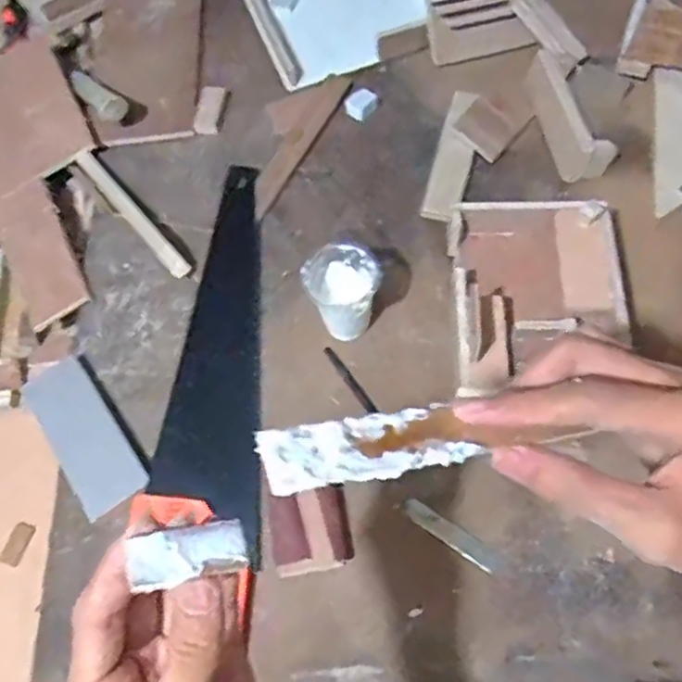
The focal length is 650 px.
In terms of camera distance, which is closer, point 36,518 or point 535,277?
point 535,277

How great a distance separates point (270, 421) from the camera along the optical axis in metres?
0.641

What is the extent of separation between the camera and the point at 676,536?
0.247m

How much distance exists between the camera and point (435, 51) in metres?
0.839

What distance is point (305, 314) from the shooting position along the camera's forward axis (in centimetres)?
68.3

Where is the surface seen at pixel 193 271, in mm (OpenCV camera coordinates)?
(-162, -77, 714)

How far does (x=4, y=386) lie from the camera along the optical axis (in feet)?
2.411

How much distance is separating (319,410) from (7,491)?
358mm

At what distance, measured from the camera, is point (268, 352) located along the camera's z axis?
665 millimetres

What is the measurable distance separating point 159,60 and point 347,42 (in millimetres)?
254

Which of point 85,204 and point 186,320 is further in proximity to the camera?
point 85,204

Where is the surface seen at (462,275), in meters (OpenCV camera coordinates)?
(0.110, -0.059, 0.588)

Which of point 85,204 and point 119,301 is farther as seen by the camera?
point 85,204

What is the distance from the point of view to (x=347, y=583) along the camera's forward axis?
55.8 centimetres

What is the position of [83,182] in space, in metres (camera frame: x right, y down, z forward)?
(-0.322, -0.199, 0.813)

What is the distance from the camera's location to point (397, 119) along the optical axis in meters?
0.812

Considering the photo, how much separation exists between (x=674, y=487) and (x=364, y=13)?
0.830 m

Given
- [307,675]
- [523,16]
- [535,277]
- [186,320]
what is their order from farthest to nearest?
[523,16] → [186,320] → [535,277] → [307,675]

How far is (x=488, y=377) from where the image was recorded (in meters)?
0.525

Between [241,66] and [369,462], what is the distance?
77.9 cm

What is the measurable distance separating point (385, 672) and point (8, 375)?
1.698ft

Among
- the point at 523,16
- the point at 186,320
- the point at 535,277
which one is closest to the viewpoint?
the point at 535,277

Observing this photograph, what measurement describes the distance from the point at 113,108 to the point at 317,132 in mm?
248
